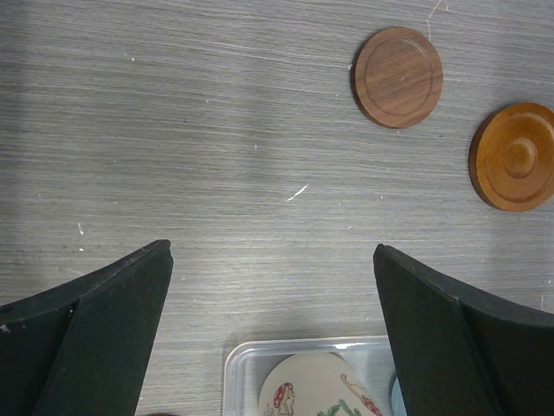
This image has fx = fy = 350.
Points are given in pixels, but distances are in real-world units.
Operator: Calculate the distance from the spot at pixel column 502, row 54 to the spot at pixel column 348, row 238. Roughly is fine.
Robot: 0.24 m
Operator: What distance is the spot at pixel column 348, row 238 from the camera at? Roughly is fine.
Robot: 0.33 m
Operator: Which of the spot at pixel column 535, row 120 and the spot at pixel column 113, row 233 is the camera farther from?
Robot: the spot at pixel column 535, row 120
Operator: Does the spot at pixel column 310, row 224 fall at a range of less than 0.4 m from the camera?
Robot: yes
